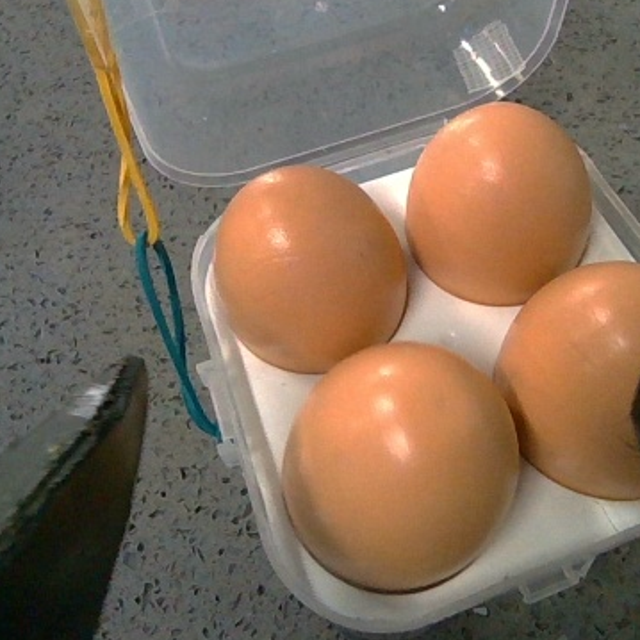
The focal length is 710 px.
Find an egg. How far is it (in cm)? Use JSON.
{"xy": [400, 457], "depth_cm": 11.2}
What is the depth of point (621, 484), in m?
0.122
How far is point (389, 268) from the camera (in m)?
0.145
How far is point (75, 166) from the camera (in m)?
0.232
